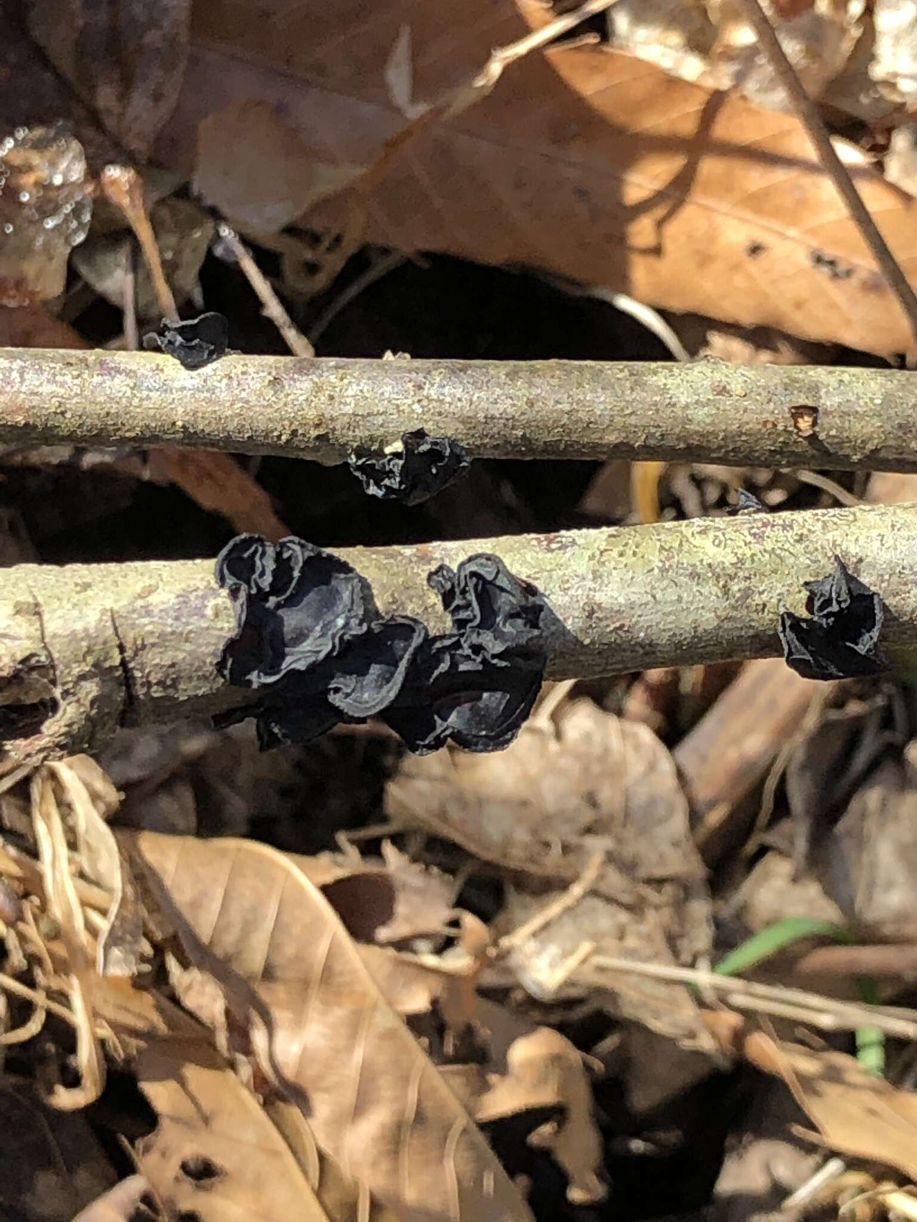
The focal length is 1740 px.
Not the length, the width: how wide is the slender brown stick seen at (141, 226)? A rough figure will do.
3 mm

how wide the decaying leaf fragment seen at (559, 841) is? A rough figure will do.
45 mm

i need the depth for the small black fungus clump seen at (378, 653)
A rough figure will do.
221 mm

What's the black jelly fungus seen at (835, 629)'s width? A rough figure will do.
15 mm

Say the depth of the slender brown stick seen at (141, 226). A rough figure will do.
302 mm

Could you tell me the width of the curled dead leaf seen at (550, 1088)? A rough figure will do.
21 mm

